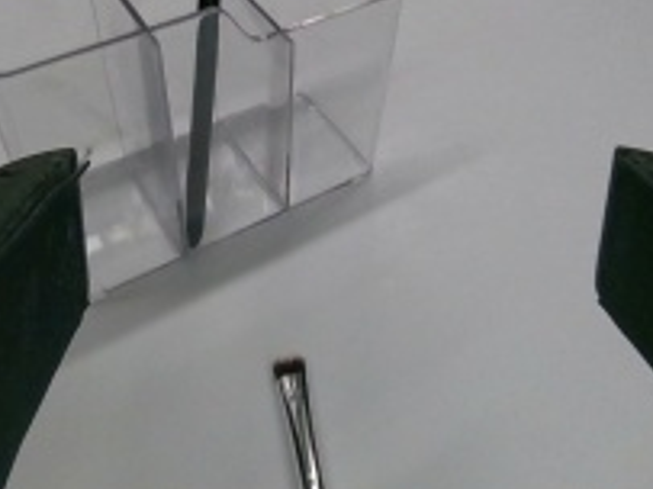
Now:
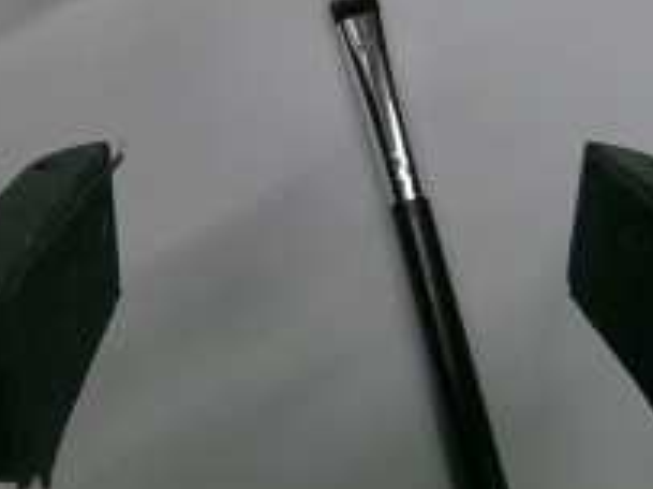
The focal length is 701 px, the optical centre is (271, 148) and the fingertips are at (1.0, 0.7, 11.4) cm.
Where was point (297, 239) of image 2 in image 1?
out of view
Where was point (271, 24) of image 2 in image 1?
[231, 378]
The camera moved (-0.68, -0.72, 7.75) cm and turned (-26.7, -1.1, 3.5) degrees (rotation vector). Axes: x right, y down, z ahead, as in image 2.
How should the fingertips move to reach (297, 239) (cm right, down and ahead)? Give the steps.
In image 1: out of view, so can't triangulate
Estimated depth ≈ 13.5 cm
Right of the camera = (x - centre x) * depth / focal length = (297 - 271) * 13.5 / 701 = 0.5 cm
Down from the camera = (y - centre y) * depth / focal length = (239 - 148) * 13.5 / 701 = 1.8 cm
From the fingertips = (right, down, depth) - fingertips = (0.5, 1.8, 13.5) - (1.0, 0.7, 11.4) = (-0.5, 1.1, 2.1) cm
If I closed now, would that point be between the fingertips? no
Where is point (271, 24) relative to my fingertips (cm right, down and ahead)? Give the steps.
In image 1: (231, 378)
Lens distortion: small
Corrected for the turn = (231, 378) rotated by (26.7, 1.1, -3.5) degrees = (250, 44)
Parallax in x = 250 - 271 = -21 px
Pixels from centre = 250 - 271 = -21 px
Depth = (focal length * move right - pixels from centre * move ahead) / parallax = (701 * (-0.68) - (-21) * 7.75) / (-21) = (-476.68 - (-162.75)) / (-21) = -313.93 / (-21) = 14.9 cm
Right of the camera = (x - centre x) * depth / focal length = (271 - 271) * 14.9 / 701 = 0.0 cm
Down from the camera = (y - centre y) * depth / focal length = (24 - 148) * 14.9 / 701 = -2.6 cm
From the fingertips = (right, down, depth) - fingertips = (0.0, -2.6, 14.9) - (1.0, 0.7, 11.4) = (-1.0, -3.3, 3.5) cm
If I closed now, would that point be between the fingertips? no
